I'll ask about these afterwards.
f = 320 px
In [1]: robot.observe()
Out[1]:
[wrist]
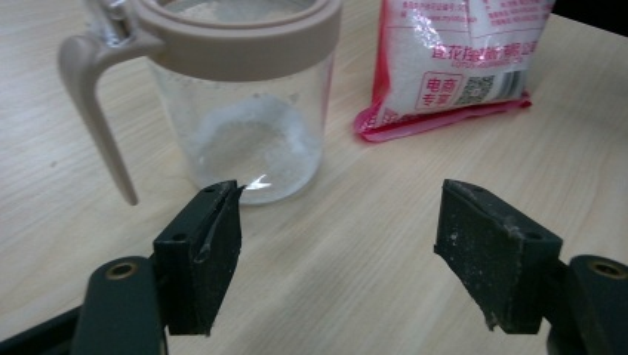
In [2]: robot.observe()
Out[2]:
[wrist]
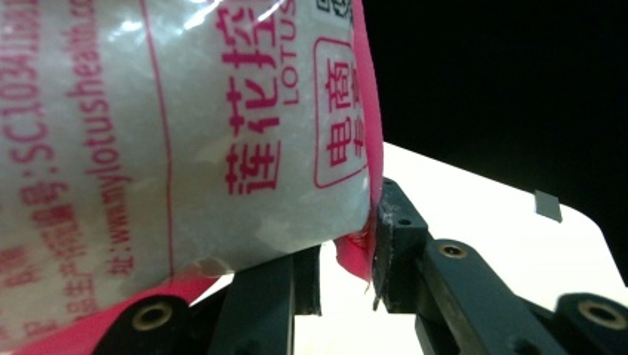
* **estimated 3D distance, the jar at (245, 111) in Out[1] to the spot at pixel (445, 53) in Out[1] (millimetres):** 135
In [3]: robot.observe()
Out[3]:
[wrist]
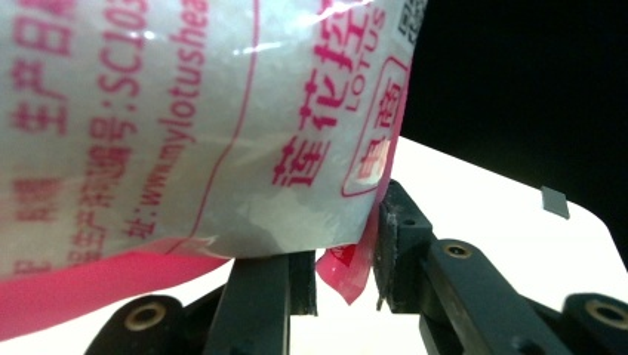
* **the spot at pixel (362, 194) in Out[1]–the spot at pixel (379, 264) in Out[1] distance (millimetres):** 41
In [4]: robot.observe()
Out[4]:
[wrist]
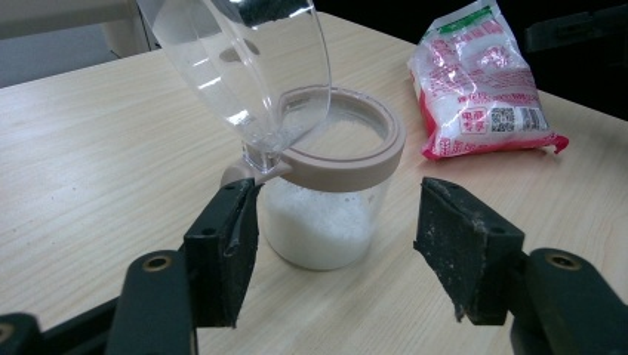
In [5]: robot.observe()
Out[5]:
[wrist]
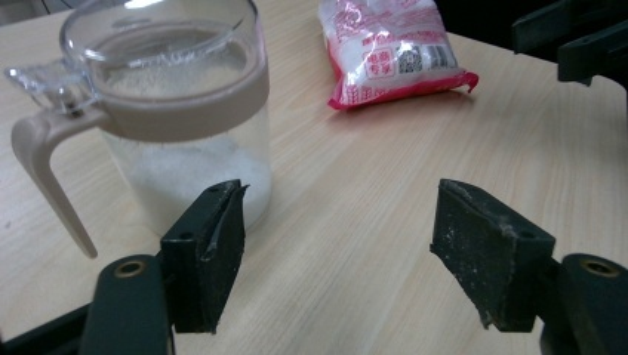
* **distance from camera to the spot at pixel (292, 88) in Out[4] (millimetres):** 103
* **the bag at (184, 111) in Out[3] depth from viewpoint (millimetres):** 47
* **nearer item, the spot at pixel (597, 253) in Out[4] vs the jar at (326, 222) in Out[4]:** jar at (326, 222) in Out[4]
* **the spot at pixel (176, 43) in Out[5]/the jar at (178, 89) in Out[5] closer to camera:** jar at (178, 89) in Out[5]
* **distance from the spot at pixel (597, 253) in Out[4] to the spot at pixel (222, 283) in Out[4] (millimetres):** 285
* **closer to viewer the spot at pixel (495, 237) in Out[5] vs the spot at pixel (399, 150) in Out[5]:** spot at pixel (495, 237) in Out[5]
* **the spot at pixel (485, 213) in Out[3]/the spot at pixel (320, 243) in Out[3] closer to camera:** spot at pixel (320, 243) in Out[3]
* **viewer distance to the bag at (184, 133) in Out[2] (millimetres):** 49
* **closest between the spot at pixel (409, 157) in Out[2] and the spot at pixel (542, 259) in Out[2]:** spot at pixel (542, 259) in Out[2]
